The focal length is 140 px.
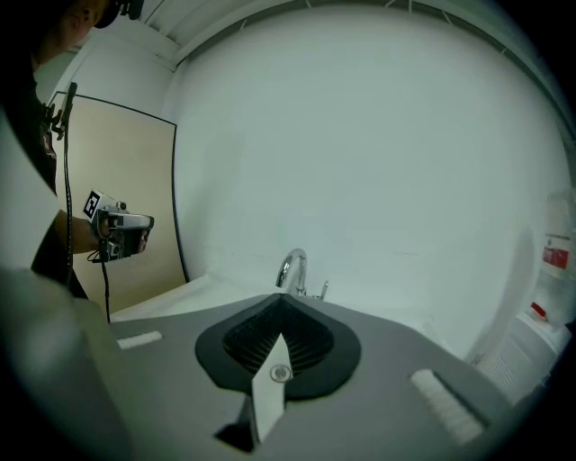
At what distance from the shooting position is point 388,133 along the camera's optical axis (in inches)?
13.18

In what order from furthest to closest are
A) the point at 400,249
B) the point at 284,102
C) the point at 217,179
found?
the point at 217,179 > the point at 284,102 > the point at 400,249

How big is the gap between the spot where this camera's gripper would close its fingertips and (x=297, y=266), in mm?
400

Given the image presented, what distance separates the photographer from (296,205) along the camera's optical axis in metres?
0.47

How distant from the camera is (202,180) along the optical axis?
640 millimetres

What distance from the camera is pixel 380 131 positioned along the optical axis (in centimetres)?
34.4

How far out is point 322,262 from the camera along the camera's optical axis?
456mm

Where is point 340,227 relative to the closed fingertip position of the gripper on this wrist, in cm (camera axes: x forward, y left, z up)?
(32.0, -19.1, 5.4)

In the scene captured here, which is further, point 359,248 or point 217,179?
point 217,179

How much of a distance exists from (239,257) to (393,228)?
605 mm

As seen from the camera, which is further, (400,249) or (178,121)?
(178,121)

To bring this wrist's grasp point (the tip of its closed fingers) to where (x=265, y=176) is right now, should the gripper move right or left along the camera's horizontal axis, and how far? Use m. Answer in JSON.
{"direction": "left", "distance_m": 0.065}

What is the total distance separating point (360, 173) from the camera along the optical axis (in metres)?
0.39

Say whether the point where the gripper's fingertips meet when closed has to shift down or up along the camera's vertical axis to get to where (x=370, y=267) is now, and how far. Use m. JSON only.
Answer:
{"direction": "down", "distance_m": 0.081}

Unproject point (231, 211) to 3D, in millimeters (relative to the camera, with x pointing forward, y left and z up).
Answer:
(581, 235, 73)

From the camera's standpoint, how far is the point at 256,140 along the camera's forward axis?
0.51 m

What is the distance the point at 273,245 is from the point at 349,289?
0.33 metres

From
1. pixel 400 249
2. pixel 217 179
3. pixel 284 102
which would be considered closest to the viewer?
pixel 400 249

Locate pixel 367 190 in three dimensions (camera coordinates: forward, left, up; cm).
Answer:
(38.5, -26.4, 11.8)

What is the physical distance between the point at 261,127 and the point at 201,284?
76.8 centimetres

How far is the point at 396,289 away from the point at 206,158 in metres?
1.02

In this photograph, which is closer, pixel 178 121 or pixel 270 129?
pixel 270 129

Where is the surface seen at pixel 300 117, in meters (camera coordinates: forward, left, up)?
(0.435, -0.060, 0.420)

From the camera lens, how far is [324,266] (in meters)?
0.46

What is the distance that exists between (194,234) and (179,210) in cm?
22.1

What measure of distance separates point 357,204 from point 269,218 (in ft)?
1.04

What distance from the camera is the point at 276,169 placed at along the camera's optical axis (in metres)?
0.49
